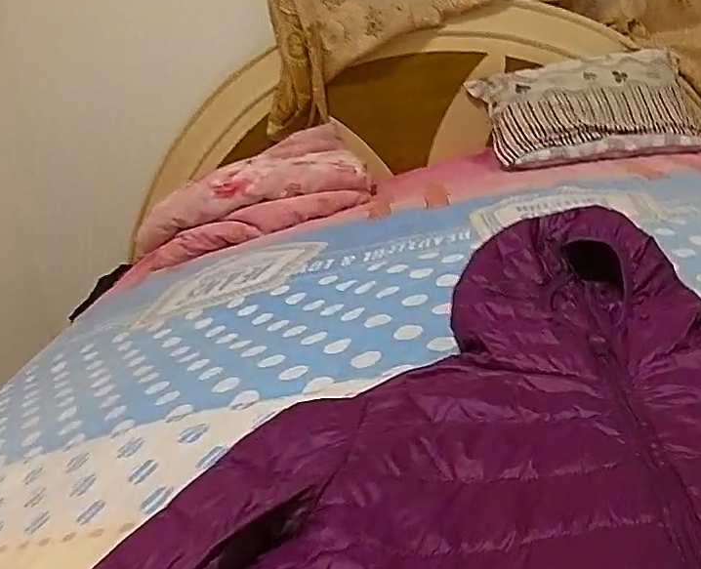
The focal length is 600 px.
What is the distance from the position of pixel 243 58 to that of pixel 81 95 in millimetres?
626

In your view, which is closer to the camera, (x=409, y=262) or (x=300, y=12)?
(x=409, y=262)

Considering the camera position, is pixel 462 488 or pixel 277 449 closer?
pixel 462 488

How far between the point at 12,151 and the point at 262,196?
1334 mm

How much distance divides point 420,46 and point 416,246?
1007mm

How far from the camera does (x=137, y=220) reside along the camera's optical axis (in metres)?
2.032

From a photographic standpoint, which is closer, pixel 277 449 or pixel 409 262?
pixel 277 449

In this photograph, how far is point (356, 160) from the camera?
1.507m

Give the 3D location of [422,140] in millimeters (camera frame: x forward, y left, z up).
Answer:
(1780, -196, 440)

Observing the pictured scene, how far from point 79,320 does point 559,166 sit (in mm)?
1162

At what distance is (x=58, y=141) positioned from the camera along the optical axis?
6.635 feet

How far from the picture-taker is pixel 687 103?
4.903ft

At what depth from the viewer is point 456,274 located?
74.6 cm

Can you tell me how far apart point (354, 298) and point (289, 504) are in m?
0.455

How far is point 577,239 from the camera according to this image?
1.959ft

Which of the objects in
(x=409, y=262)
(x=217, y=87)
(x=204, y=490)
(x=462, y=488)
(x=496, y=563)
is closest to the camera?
(x=496, y=563)

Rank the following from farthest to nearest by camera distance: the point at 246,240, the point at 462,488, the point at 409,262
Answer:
the point at 246,240
the point at 409,262
the point at 462,488

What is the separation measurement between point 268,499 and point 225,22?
1.805 m

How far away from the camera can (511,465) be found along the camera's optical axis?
1.073ft

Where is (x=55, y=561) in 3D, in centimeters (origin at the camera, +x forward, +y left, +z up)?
(40.8, 24.8, -19.7)

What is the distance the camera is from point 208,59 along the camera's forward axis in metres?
1.846

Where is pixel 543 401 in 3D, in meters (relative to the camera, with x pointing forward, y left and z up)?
(0.384, -0.129, -0.076)

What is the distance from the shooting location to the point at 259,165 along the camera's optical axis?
58.21 inches
